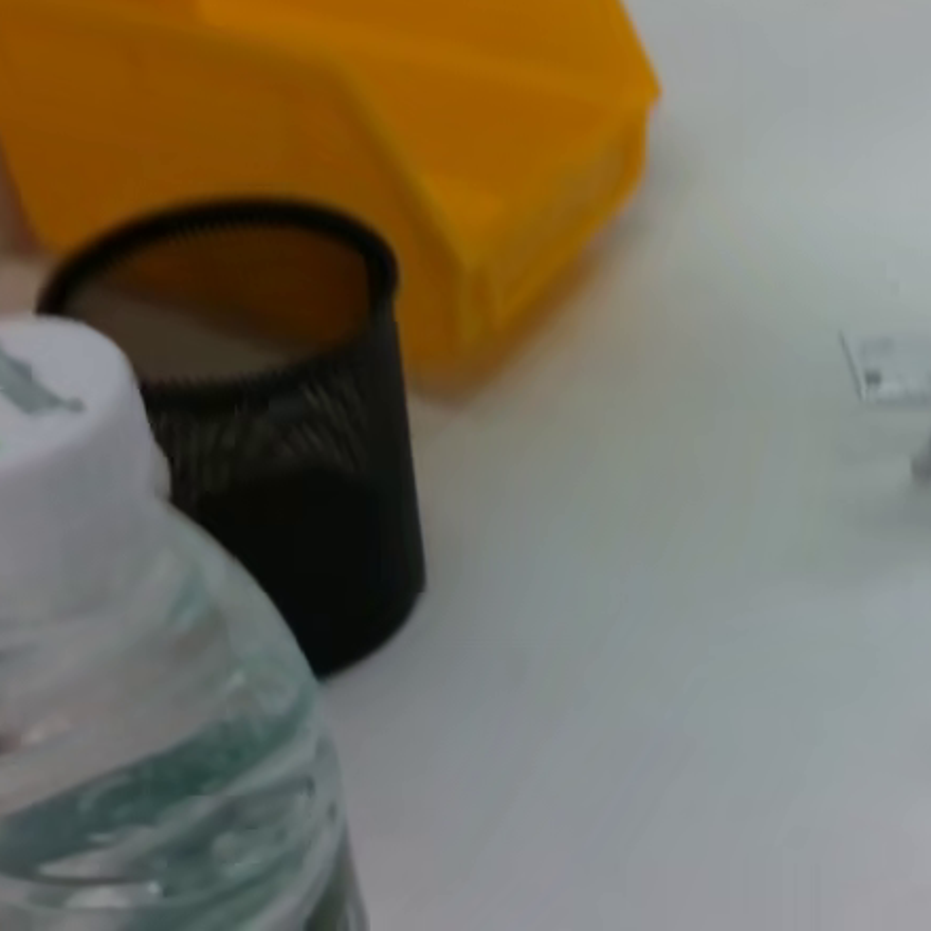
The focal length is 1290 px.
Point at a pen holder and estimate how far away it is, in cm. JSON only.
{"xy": [301, 466], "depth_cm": 29.6}
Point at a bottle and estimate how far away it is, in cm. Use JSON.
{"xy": [87, 720], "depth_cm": 17.6}
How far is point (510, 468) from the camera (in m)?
0.402
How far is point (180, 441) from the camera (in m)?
0.281
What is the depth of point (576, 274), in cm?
48.7
